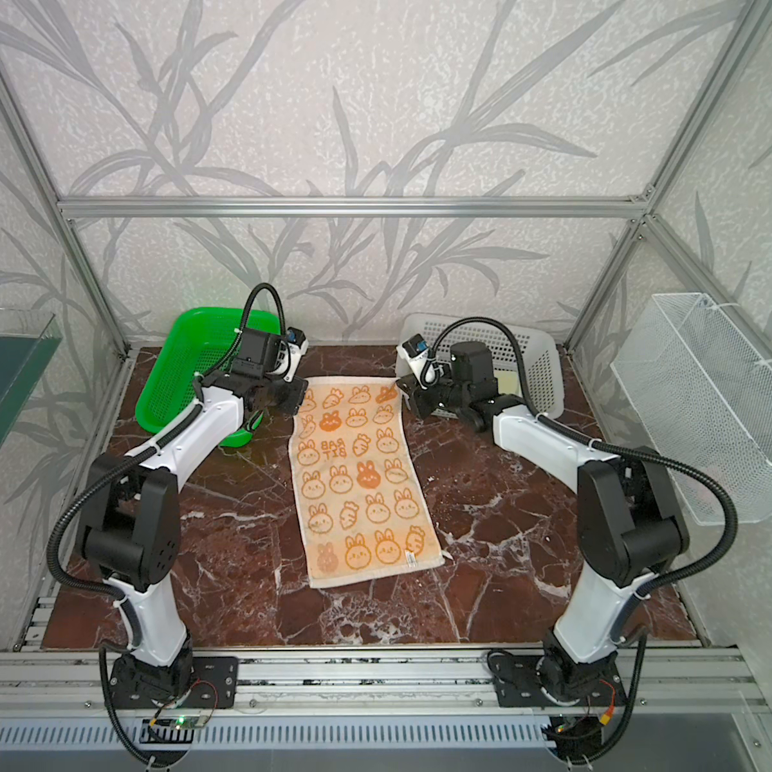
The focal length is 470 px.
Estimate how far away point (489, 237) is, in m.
1.05
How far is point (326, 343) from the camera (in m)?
1.28
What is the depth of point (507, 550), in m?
0.90
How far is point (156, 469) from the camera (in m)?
0.51
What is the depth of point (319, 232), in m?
1.04
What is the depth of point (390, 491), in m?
0.97
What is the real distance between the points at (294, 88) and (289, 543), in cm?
82.1
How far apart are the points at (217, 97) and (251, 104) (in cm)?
6.0
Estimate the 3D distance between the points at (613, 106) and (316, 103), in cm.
53.1
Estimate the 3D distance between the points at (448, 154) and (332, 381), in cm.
49.3
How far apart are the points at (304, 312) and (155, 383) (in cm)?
40.0
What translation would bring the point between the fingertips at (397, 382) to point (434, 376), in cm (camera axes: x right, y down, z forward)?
4.9, -0.9, -10.9
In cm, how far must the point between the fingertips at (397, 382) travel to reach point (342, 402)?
12.1
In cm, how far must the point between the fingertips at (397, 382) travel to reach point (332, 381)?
13.0
